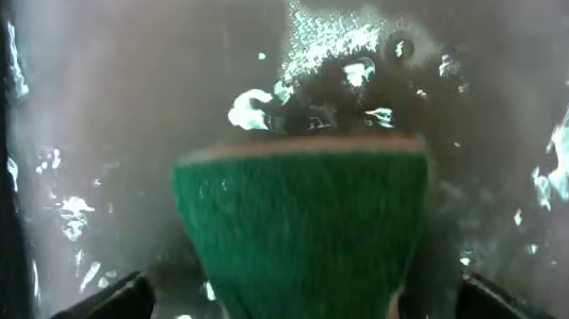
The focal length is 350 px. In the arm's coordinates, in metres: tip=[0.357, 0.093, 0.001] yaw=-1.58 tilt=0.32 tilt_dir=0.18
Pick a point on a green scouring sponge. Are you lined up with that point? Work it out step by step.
Green scouring sponge: at (302, 241)
Spot straight below the gripper: (303, 291)
Offset right in the picture ≈ 0.000 m
Offset up in the picture ≈ 0.016 m
Picture right, in the arm's axes = (cos(yaw), sin(yaw)) = (cos(-1.58), sin(-1.58)) = (-0.009, -1.000)
Picture up, in the arm's axes = (-sin(yaw), cos(yaw)) = (1.000, -0.009)
Move = offset right × picture right + offset up × picture up = 0.000 × (-0.009, -1.000) + 0.016 × (1.000, -0.009) = (0.016, 0.000) m
Goal = tip + move = (0.357, 0.093) + (0.016, 0.000) = (0.373, 0.093) m
Length of the move = √(0.016² + 0.000²) = 0.016 m
Lined up (within 0.02 m)? 0.016 < 0.02, so yes
